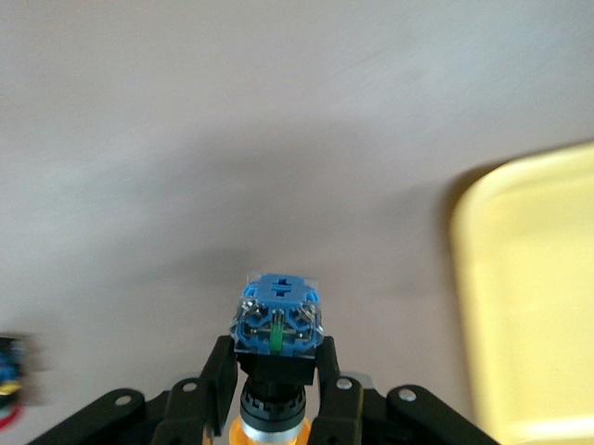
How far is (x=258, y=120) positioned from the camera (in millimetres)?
251

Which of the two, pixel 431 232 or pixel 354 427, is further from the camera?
pixel 431 232

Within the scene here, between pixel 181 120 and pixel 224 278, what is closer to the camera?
pixel 181 120

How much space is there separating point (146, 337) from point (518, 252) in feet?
1.005

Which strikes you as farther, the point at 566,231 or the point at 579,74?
the point at 566,231

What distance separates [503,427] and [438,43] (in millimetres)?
305

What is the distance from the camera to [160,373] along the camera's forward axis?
0.320 meters

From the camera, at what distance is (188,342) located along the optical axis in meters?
0.307

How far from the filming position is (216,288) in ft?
0.953

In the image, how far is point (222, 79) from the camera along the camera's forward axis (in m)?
0.246

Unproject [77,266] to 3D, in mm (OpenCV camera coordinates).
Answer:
(-186, 36, 298)

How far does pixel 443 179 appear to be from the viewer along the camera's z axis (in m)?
0.247

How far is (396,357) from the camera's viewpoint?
0.289m

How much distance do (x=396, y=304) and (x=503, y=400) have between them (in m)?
0.124

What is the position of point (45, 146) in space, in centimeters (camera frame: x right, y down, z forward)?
(-19.4, -5.9, 27.2)

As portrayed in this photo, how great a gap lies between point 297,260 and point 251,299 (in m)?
0.134

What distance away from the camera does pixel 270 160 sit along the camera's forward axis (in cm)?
25.7
